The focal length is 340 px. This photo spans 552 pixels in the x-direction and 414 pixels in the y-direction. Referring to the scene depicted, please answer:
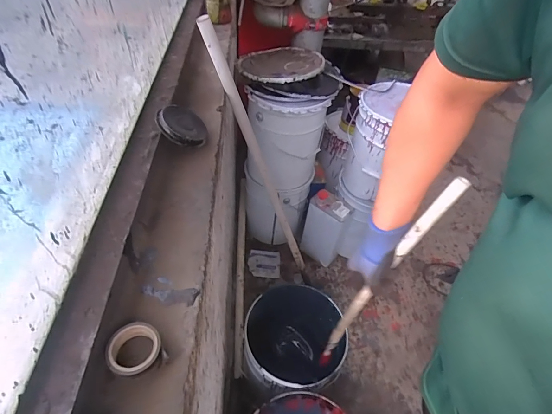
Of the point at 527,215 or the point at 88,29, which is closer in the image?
the point at 527,215

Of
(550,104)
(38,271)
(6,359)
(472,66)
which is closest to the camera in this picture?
(550,104)

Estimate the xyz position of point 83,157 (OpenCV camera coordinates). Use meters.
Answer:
(-0.206, -0.053, 0.366)

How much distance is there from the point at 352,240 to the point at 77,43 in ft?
4.151

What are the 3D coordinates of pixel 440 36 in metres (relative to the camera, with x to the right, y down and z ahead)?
(0.165, -0.171, 0.343)

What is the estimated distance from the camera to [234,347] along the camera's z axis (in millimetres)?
1249

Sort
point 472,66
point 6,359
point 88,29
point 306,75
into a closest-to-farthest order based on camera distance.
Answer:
point 6,359 → point 472,66 → point 88,29 → point 306,75

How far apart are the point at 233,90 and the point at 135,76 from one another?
24.8cm

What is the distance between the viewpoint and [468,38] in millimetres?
312

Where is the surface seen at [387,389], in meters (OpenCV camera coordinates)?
(0.393, 0.641, 1.205)

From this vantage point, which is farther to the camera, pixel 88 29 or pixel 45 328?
pixel 88 29

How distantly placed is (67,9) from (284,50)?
1.009m

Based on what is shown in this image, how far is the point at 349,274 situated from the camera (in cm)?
150.5

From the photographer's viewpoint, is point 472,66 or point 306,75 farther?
point 306,75

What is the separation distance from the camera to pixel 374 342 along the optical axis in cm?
131.4

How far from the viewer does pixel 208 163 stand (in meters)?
0.549

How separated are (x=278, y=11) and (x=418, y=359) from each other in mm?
1354

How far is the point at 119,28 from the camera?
45.1cm

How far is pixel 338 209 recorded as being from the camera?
133.5 centimetres

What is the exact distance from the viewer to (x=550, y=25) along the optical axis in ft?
0.769

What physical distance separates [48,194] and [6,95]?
8.8 cm

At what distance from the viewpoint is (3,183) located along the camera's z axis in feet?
0.803

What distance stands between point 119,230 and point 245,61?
0.966 metres
